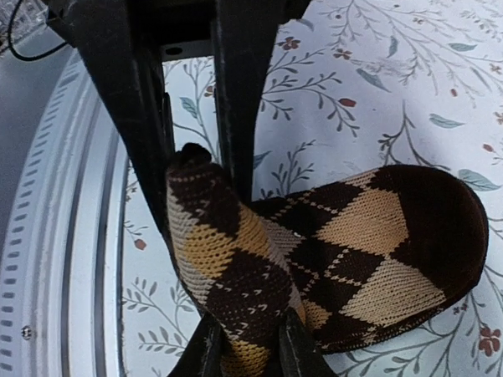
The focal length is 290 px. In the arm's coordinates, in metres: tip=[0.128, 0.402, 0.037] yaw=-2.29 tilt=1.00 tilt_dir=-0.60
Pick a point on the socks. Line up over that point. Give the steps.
Socks: at (254, 268)
Where the gripper would land: (263, 322)
Gap right in the image ≈ 0.007 m, ignoring height (the point only appears left of the landing spot because of the viewpoint)
Gap up in the image ≈ 0.014 m
Image right, in the arm's axes = (cos(yaw), sin(yaw)) = (cos(-2.29), sin(-2.29)) = (-0.659, -0.752)
Image up, in the arm's axes = (-sin(yaw), cos(yaw)) = (0.752, -0.659)
Move = gap right × image right + gap up × image up = 0.007 × (-0.659, -0.752) + 0.014 × (0.752, -0.659) = (0.006, -0.014) m
Target = tip + move = (0.128, 0.402) + (0.006, -0.014) = (0.134, 0.388) m
Length of the move = √(0.006² + (-0.014)²) = 0.015 m
Already lined up (within 0.02 m)? 0.015 < 0.02, so yes
